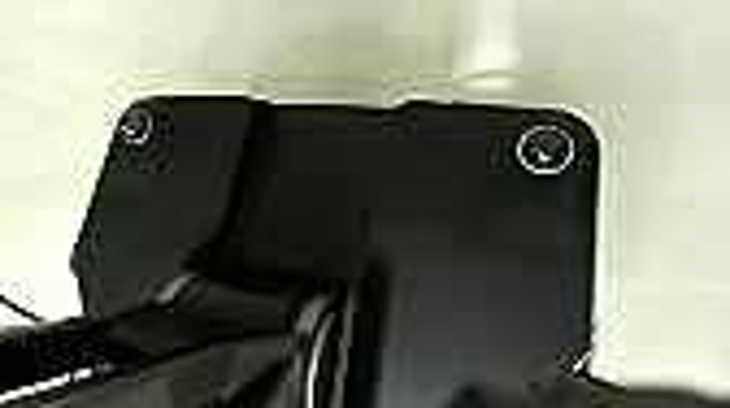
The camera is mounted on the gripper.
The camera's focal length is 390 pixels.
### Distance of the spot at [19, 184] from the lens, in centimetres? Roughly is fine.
101 cm

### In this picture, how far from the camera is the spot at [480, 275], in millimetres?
401 mm

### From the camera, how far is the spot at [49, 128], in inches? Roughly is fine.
40 in

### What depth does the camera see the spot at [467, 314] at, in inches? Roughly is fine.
16 in

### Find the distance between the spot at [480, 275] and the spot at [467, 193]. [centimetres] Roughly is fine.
9 cm

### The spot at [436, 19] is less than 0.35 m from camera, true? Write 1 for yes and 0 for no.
0

